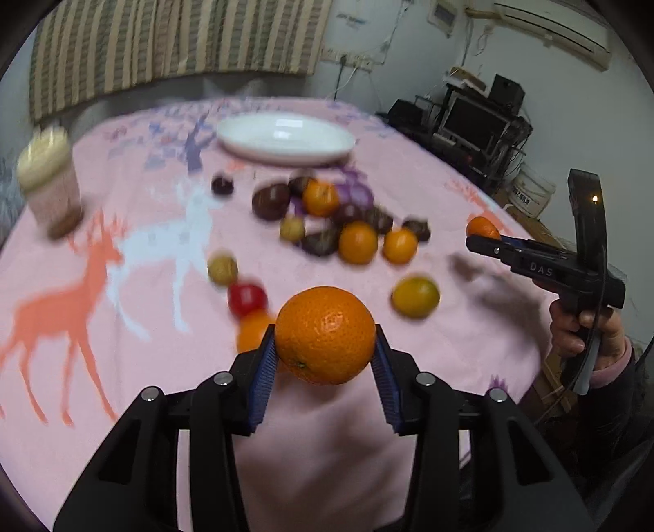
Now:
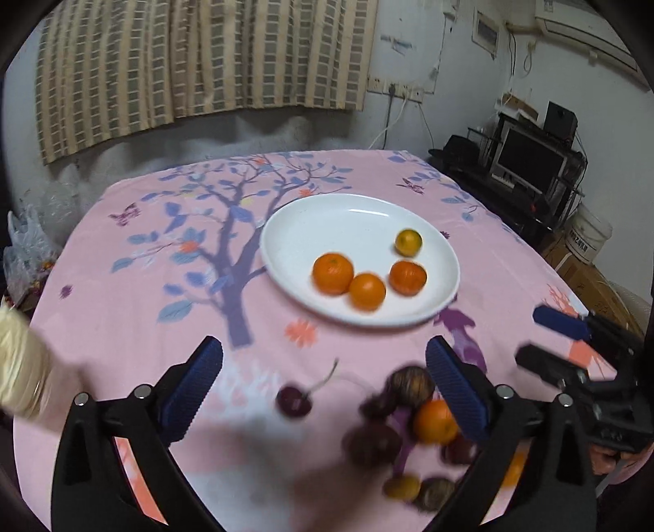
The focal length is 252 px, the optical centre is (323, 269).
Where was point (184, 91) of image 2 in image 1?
[163, 55]
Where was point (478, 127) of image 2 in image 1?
[425, 95]
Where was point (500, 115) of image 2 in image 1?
[447, 85]
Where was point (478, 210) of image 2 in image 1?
[394, 135]
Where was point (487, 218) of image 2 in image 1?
[401, 138]
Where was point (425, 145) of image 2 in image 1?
[372, 108]
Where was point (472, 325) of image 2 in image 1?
[365, 176]
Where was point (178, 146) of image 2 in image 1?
[152, 103]
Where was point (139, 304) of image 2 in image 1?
[129, 164]
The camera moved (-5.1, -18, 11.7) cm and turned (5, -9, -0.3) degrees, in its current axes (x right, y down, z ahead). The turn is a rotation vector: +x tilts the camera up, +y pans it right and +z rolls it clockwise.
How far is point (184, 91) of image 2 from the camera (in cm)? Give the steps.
Match in image 1: (163, 55)
Lens distortion: too large to triangulate
Depth ≈ 59.3 cm
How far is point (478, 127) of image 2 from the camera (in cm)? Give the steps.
Match in image 1: (425, 95)
Lens distortion: too large to triangulate
Depth ≈ 115.1 cm
